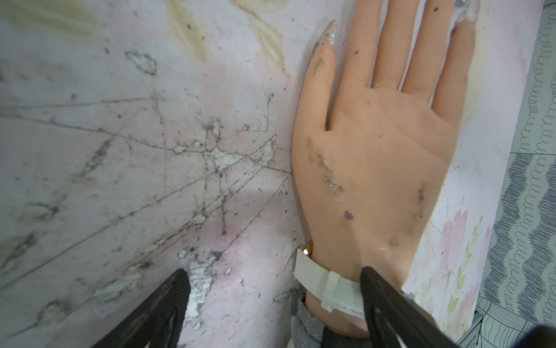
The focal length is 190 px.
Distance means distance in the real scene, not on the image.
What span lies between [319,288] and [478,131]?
364 millimetres

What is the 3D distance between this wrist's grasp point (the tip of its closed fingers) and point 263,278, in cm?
3.1

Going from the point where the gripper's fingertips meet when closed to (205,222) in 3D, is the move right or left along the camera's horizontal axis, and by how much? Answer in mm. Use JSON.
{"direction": "left", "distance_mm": 35}

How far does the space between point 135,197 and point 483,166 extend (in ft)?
1.618

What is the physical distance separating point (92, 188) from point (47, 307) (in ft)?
0.145

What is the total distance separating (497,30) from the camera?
0.938 feet

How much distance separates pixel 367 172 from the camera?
0.108m

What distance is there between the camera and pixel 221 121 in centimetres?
9.7

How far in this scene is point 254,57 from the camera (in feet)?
0.332

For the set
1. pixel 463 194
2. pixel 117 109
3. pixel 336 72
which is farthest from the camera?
pixel 463 194

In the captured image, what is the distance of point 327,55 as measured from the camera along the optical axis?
107 mm

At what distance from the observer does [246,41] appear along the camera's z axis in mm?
98

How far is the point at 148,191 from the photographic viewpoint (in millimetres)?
85

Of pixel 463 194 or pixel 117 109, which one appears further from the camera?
pixel 463 194

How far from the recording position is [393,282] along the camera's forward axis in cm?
11.1

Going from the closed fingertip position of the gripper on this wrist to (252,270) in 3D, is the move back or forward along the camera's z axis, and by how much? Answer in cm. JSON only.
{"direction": "forward", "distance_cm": 2.3}

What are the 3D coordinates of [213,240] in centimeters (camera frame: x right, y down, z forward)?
(-3.2, 3.5, 10.3)

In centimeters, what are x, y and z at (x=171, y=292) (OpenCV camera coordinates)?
(-4.2, 4.8, 8.1)

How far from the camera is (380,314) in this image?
81 mm

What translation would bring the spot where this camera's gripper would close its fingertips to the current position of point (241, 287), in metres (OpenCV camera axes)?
(-0.019, 0.015, 0.020)

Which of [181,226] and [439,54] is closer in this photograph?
[181,226]

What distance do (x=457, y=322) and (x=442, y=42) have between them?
0.515 m

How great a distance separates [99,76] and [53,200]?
0.045 metres

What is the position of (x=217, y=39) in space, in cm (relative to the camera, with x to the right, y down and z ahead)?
(-2.6, -5.7, 9.1)

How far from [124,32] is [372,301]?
0.144m

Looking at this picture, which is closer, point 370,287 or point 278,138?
point 370,287

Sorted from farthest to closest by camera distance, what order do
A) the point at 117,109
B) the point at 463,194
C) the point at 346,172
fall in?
the point at 463,194
the point at 346,172
the point at 117,109
